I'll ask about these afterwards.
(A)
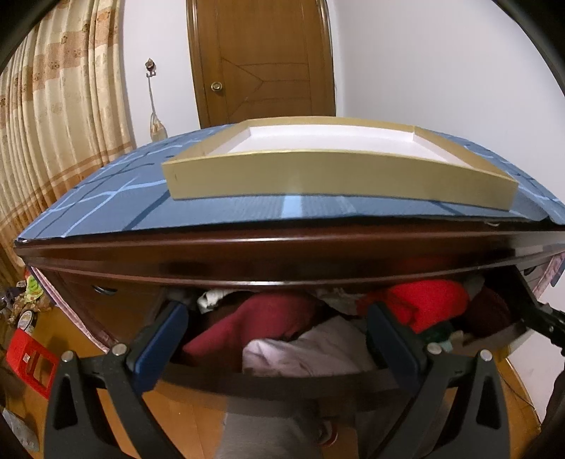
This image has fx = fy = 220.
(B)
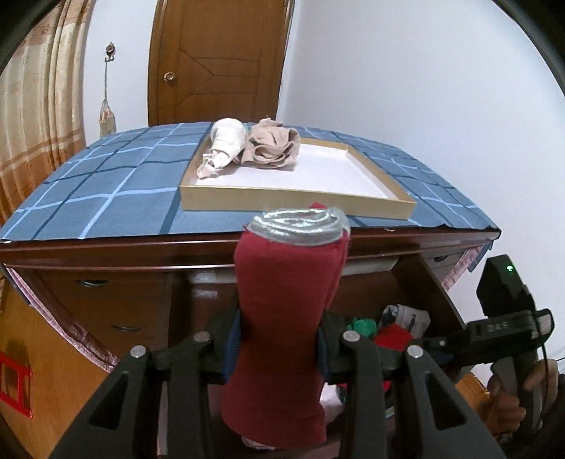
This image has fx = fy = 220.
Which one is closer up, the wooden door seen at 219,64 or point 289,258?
point 289,258
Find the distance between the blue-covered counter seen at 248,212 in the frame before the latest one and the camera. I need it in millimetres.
roughly 122 mm
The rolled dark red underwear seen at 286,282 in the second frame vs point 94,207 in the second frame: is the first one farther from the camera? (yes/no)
no
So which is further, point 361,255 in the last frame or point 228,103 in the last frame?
point 228,103 in the last frame
